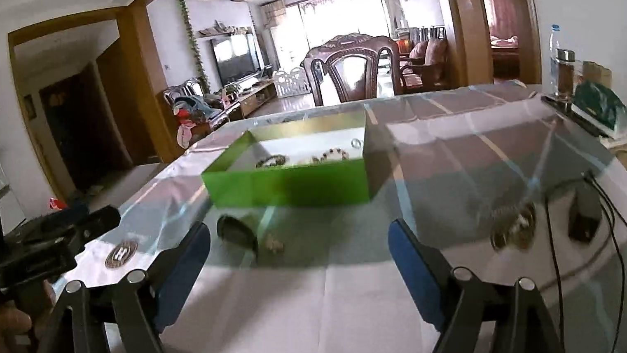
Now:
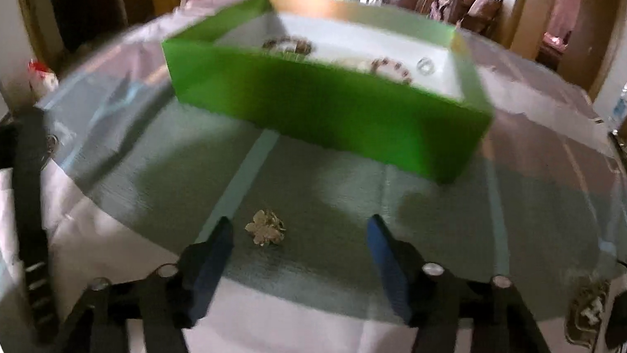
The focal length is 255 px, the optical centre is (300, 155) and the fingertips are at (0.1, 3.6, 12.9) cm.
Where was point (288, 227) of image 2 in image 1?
[285, 243]
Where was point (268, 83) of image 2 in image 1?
[264, 184]
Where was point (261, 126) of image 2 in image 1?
[265, 206]
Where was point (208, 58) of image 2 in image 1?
[227, 179]
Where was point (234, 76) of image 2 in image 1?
[244, 185]
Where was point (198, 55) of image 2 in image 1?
[221, 179]
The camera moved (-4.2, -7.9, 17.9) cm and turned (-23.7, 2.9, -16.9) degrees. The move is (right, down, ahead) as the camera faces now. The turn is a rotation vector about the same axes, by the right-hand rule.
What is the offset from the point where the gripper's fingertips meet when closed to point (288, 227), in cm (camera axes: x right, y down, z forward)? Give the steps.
Match in image 1: (285, 243)
Lens distortion: small
Corrected for the turn = (285, 243) rotated by (23.7, -2.9, 16.9) degrees = (264, 126)
Shift in y = 126 - 227 = -101 px
Pixels from centre = 126 - 155 = -29 px
Depth = (focal length * move down - pixels from centre * move ahead) / shift = (255 * (-7.9) - (-29) * 17.9) / (-101) = (-2014.5 - (-519.1)) / (-101) = -1495.4 / (-101) = 14.8 cm
Right of the camera: about -0.8 cm
Down from the camera: about 4.3 cm
Offset = (right, down, depth) - fingertips = (-0.8, 4.3, 14.8) - (0.1, 3.6, 12.9) = (-0.9, 0.7, 1.9) cm
Would closing now pinch that exact spot? no
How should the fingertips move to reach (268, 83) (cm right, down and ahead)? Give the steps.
Match in image 1: (264, 184)
Lens distortion: too large to triangulate
Depth: about 18.0 cm
Right of the camera: about -2.3 cm
Down from the camera: about -5.3 cm
Offset = (right, down, depth) - fingertips = (-2.3, -5.3, 18.0) - (0.1, 3.6, 12.9) = (-2.4, -8.9, 5.1) cm
Would closing now pinch that exact spot? no
